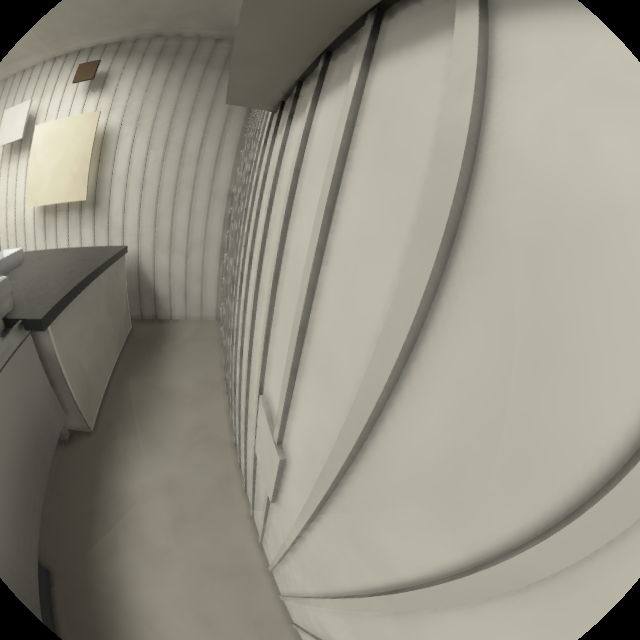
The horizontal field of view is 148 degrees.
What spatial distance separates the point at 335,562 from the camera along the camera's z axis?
23.7 cm

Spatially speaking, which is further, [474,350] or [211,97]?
[211,97]

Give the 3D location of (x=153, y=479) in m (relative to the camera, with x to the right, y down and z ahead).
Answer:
(-0.985, 0.944, 1.016)

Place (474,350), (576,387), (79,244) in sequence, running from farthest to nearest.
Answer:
(79,244) > (474,350) > (576,387)

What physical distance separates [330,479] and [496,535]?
192mm

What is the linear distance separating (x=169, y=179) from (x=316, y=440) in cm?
266.6

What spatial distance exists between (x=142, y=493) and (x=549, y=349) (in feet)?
5.575

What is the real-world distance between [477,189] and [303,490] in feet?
1.463

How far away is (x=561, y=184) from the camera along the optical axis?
6.2 cm

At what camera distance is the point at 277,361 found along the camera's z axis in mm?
465

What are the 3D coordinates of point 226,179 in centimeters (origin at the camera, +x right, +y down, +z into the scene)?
(-94.7, -142.4, 210.9)

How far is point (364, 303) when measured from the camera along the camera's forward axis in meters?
0.214

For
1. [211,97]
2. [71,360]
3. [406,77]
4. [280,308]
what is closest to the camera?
[406,77]

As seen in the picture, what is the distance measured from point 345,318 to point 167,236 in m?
2.640

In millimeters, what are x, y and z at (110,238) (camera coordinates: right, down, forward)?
(-2215, -862, 1857)

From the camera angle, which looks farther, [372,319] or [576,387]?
[372,319]

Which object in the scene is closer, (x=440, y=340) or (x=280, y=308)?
(x=440, y=340)

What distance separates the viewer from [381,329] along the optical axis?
19.3 cm

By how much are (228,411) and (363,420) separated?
1.773 meters

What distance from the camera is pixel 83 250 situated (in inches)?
59.98

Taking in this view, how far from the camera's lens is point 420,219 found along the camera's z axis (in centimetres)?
13.8

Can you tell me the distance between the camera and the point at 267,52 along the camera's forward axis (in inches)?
10.45

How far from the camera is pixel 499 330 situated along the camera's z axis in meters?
0.103
